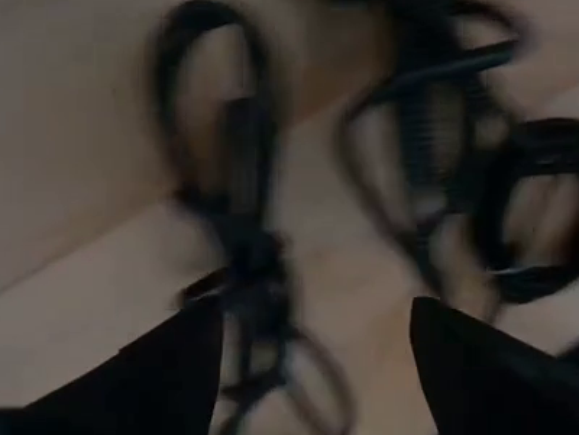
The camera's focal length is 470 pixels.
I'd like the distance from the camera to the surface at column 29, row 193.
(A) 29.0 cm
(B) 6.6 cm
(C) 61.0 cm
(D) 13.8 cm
D

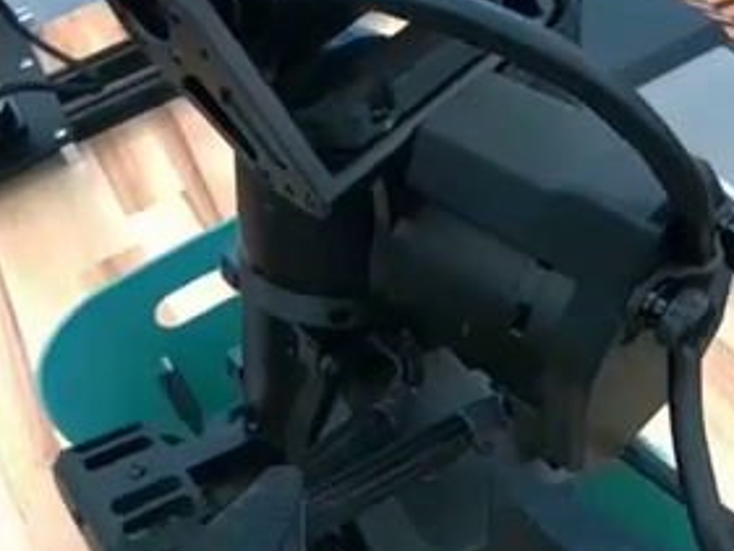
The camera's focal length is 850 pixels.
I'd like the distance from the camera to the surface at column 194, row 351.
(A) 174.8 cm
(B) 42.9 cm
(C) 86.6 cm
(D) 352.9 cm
B

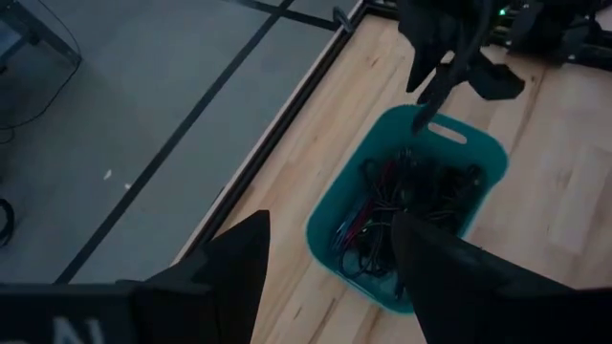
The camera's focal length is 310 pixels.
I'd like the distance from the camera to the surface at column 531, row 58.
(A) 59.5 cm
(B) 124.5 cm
A

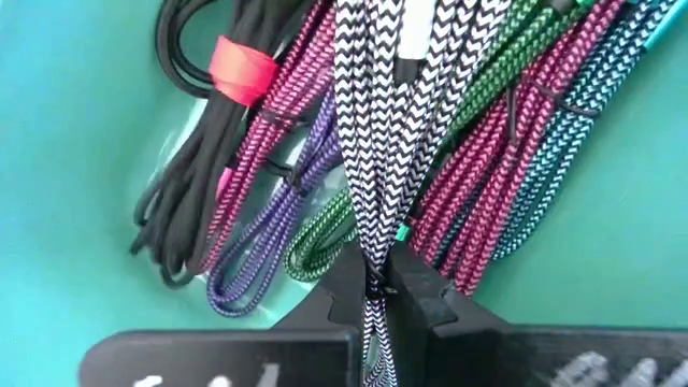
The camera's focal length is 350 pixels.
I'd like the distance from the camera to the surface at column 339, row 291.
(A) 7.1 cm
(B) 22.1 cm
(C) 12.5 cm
A

